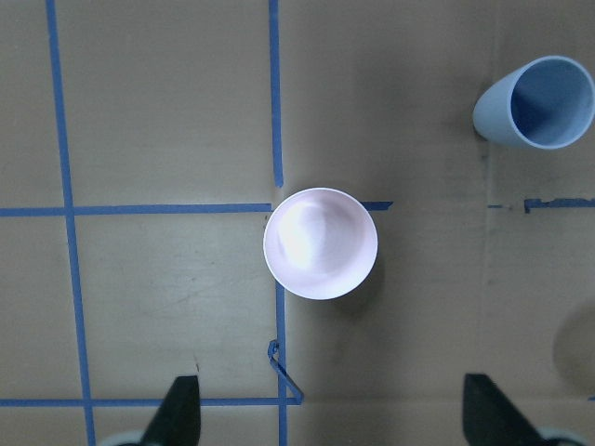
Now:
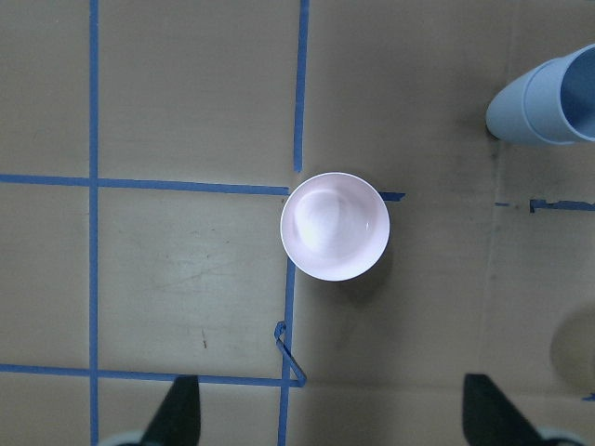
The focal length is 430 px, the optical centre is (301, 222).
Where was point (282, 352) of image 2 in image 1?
[277, 371]
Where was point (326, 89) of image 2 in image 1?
[303, 99]
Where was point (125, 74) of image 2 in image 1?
[91, 97]
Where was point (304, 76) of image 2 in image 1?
[279, 86]
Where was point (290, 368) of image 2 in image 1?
[286, 386]
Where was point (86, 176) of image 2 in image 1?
[61, 205]
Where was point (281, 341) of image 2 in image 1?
[275, 360]
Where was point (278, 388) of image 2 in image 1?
[276, 407]
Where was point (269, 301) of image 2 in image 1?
[259, 321]
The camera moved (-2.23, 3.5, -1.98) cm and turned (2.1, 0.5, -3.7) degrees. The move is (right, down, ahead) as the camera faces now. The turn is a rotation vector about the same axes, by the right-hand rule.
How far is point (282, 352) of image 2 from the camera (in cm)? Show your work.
Same point in image 1: (277, 371)
Lens distortion: small
With the camera's turn undone = (277, 371) rotated by (-2.1, -0.5, 3.7) degrees = (263, 387)
Disparity in y = 387 - 352 = 35 px
Pixels from centre = 387 - 222 = 165 px
Depth = (focal length * move down - pixels from centre * move ahead) / disparity = (430 * 3.5 - 165 * (-1.98)) / 35 = (1505 - (-326.7)) / 35 = 1831.7 / 35 = 52.3 cm
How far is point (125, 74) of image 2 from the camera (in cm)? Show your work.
Same point in image 1: (91, 97)
Lens distortion: small
With the camera's turn undone = (91, 97) rotated by (-2.1, -0.5, 3.7) degrees = (97, 100)
Disparity in x = 97 - 125 = -28 px
Pixels from centre = 97 - 301 = -204 px
Depth = (focal length * move right - pixels from centre * move ahead) / disparity = (430 * (-2.23) - (-204) * (-1.98)) / (-28) = (-958.9 - 403.92) / (-28) = -1362.82 / (-28) = 48.7 cm
